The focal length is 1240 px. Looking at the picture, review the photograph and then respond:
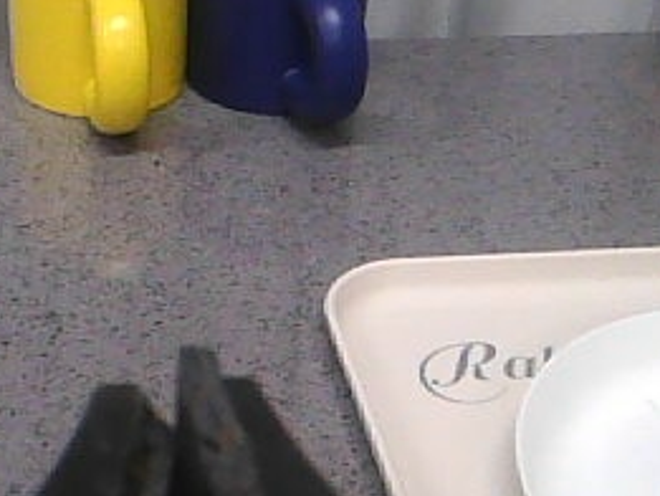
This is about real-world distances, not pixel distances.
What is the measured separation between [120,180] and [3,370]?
0.459ft

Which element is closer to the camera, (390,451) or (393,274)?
(390,451)

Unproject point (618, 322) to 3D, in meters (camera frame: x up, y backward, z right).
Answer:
(-0.025, -0.438, 0.096)

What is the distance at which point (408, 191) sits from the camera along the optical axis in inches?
21.54

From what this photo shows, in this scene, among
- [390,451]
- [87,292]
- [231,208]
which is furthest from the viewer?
[231,208]

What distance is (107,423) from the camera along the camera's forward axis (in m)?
0.11

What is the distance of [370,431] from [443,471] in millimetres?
26

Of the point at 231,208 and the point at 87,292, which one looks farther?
the point at 231,208

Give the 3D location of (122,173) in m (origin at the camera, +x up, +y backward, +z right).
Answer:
(0.033, -0.541, -0.091)

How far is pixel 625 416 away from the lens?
1.382ft

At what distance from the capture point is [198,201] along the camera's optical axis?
0.53m

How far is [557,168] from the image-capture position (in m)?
0.57

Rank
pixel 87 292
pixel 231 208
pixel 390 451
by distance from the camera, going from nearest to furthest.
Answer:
pixel 390 451
pixel 87 292
pixel 231 208

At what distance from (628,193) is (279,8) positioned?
0.17 m

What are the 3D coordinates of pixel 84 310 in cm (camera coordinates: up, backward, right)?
(-2.3, -45.2, -9.0)

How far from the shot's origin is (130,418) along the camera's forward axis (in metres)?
0.11

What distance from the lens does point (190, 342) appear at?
0.44m

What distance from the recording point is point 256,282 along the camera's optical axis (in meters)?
0.48

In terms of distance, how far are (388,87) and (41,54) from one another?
178 millimetres

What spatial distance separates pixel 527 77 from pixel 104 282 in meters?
0.29

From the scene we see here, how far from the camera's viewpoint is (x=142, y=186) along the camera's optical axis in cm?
53.4

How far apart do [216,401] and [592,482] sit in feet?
0.99

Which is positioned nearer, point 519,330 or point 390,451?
point 390,451
